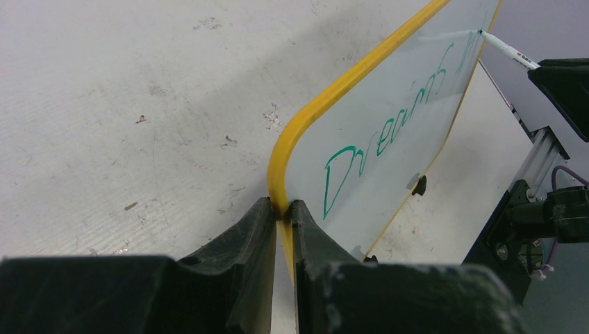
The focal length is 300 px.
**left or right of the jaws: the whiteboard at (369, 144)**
right

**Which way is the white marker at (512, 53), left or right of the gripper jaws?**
right

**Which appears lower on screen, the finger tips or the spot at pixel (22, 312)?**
The spot at pixel (22, 312)

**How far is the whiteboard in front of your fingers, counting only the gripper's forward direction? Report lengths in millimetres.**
54

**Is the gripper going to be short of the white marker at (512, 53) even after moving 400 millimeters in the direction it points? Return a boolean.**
False

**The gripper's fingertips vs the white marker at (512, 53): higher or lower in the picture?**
Lower

